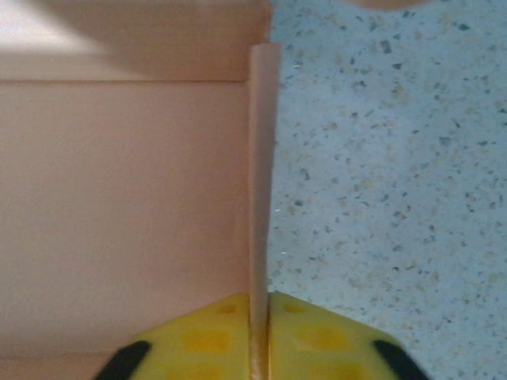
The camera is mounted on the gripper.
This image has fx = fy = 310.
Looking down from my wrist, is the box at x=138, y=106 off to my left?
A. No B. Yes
B. Yes
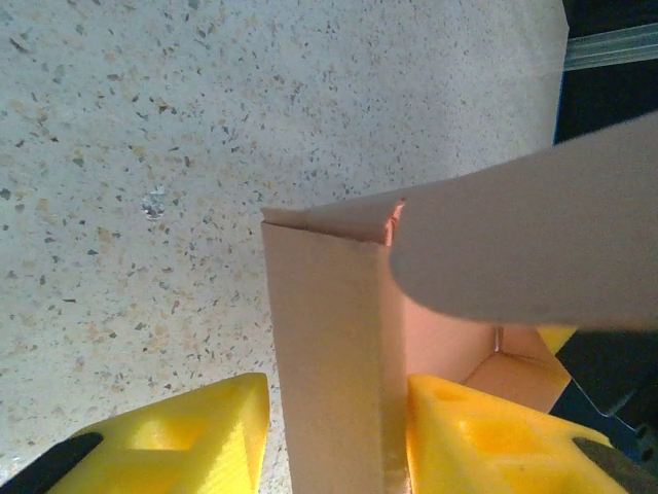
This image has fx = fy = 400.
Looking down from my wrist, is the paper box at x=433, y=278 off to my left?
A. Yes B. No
B. No
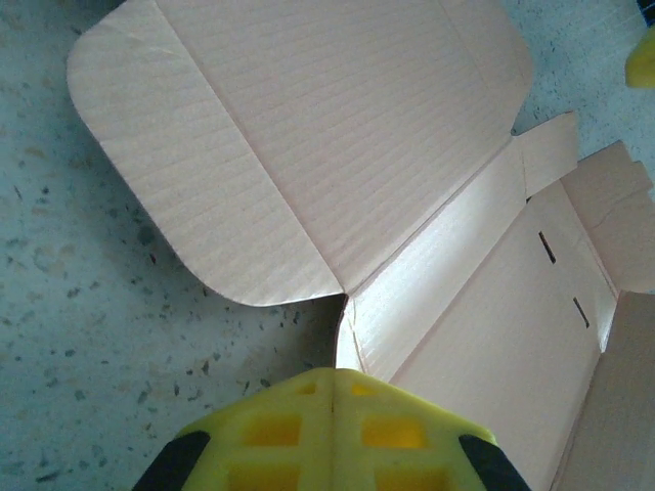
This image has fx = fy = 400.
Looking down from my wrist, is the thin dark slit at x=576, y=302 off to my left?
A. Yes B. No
B. No
